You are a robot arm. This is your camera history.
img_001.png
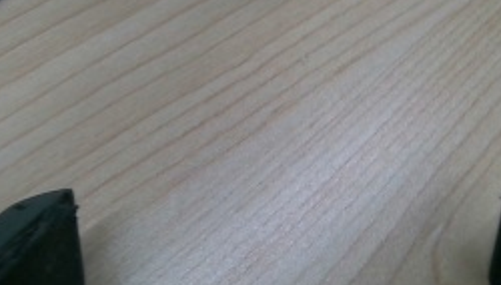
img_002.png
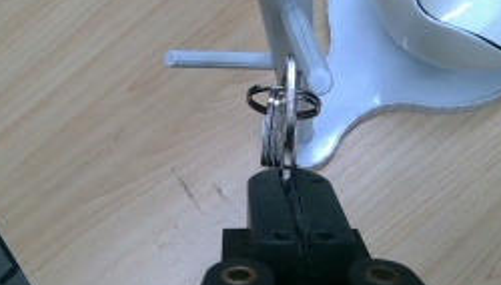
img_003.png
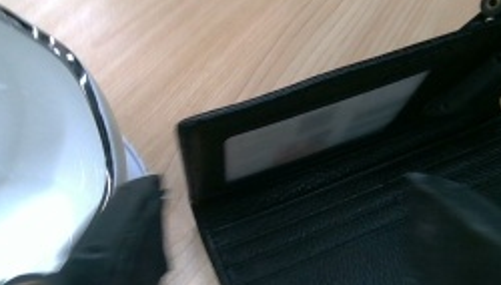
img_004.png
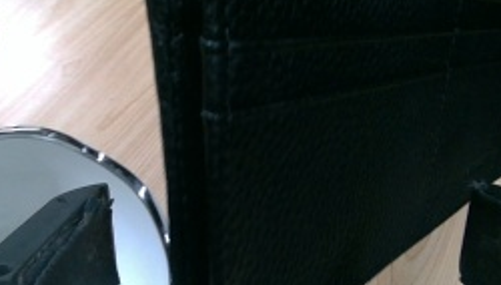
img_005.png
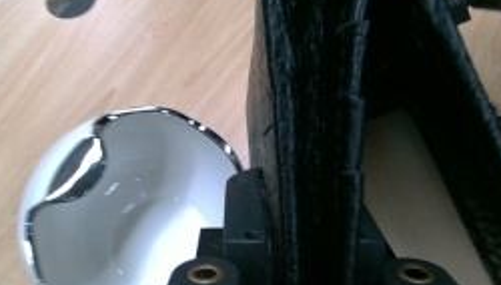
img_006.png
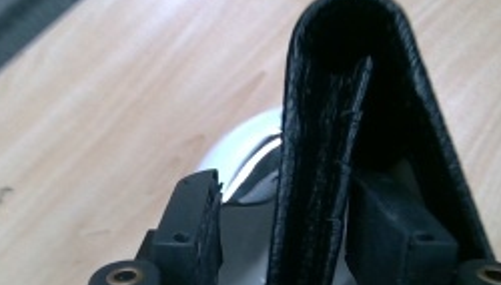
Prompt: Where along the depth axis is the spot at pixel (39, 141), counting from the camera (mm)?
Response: About 348 millimetres.

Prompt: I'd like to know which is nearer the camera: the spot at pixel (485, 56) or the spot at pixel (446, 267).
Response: The spot at pixel (446, 267).

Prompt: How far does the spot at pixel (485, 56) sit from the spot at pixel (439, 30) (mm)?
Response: About 40 millimetres.

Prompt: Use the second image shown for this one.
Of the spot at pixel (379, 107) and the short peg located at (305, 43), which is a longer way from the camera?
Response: The spot at pixel (379, 107).

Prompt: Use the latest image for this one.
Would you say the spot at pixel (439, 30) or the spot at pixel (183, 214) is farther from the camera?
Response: The spot at pixel (439, 30).

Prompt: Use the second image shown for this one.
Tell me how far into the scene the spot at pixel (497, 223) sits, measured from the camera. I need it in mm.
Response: About 306 millimetres.

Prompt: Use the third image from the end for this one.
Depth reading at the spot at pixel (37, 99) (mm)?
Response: About 316 millimetres.

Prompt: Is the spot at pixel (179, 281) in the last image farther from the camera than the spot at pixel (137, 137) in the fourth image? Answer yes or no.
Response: No.

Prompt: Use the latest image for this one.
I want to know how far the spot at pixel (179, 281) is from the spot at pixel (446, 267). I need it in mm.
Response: About 46 millimetres.

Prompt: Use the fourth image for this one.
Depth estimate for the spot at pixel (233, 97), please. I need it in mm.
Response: About 65 millimetres.

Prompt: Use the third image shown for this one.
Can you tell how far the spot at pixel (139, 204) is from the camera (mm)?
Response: About 91 millimetres.

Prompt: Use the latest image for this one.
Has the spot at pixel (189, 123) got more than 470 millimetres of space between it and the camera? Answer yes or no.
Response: No.

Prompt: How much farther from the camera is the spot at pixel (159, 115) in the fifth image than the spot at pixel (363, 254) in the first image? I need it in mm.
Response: 160 millimetres.

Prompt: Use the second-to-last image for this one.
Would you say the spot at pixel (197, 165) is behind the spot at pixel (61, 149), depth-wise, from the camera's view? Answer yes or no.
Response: Yes.

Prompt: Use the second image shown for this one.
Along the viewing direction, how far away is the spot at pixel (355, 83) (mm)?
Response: About 333 millimetres.

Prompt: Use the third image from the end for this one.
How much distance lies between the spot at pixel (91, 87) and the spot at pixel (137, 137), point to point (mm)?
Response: About 61 millimetres.

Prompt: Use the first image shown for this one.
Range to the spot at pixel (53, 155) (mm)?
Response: About 109 millimetres.

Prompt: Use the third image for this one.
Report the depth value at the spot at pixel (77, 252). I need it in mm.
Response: About 75 millimetres.

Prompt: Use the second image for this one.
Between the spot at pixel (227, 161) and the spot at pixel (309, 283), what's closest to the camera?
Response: The spot at pixel (309, 283).

